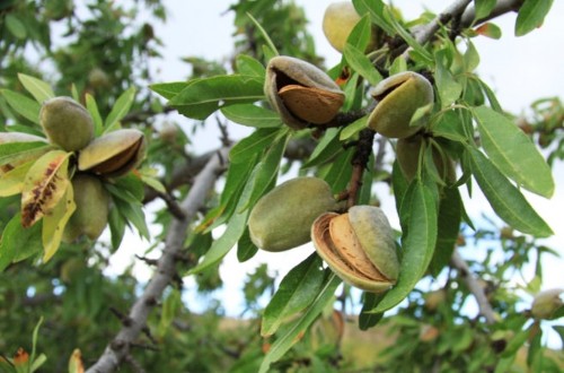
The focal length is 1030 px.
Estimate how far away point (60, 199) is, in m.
0.504
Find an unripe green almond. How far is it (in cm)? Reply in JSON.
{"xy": [289, 213], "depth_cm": 45.9}
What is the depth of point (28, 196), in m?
0.500
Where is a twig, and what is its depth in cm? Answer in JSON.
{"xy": [360, 164], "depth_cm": 48.7}
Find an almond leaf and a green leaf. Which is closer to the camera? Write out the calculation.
Almond leaf: at (56, 223), depth: about 51.0 cm
Green leaf: at (414, 244), depth: about 43.9 cm
Depths: 43.9 < 51.0
Closer to the camera: green leaf
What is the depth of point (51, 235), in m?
0.511
